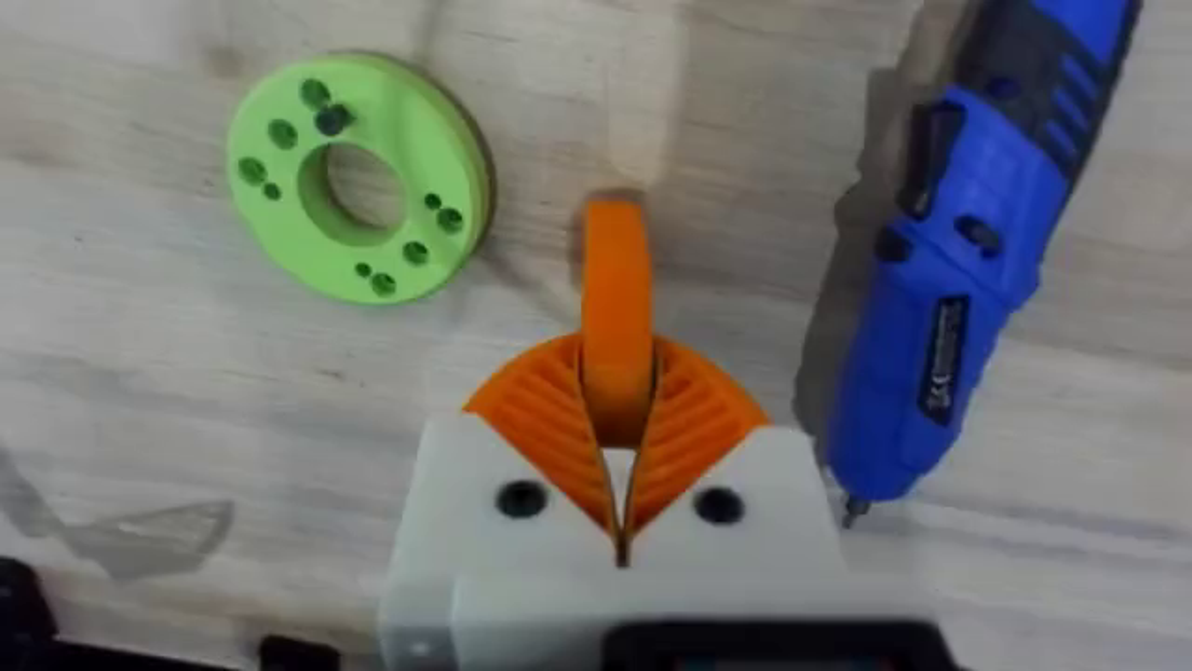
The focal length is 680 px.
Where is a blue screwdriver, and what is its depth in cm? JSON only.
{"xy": [1002, 138], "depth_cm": 19.5}
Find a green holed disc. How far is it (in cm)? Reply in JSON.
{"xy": [345, 99], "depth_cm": 22.0}
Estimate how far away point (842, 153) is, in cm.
23.7
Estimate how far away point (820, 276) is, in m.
0.261
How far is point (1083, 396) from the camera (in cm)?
27.9
